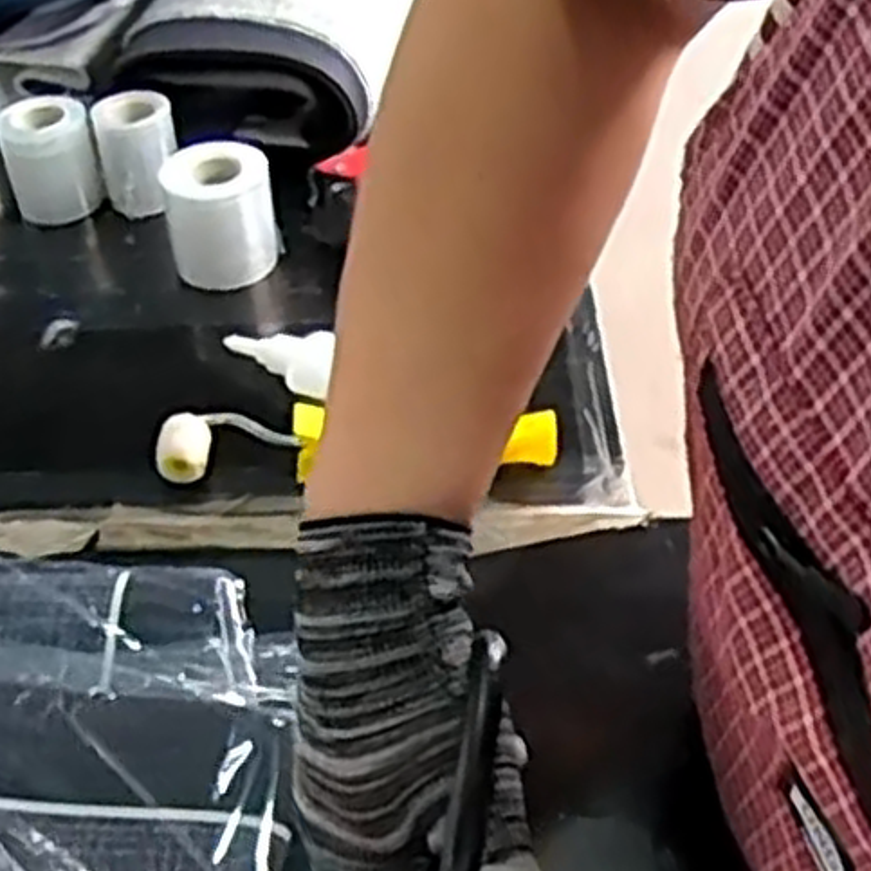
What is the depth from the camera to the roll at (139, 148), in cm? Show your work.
Opposite edges: (126, 91), (151, 219)
True span across the view ≈ 8.6 cm
Span in the image = sqrt((151 - 126)^2 + (219 - 91)^2) = 130 px
Focal length ≈ 1200 px
Distance from the camera = focal length * true span / span in the image = 1200 * 8.6 / 130 = 79.4 cm
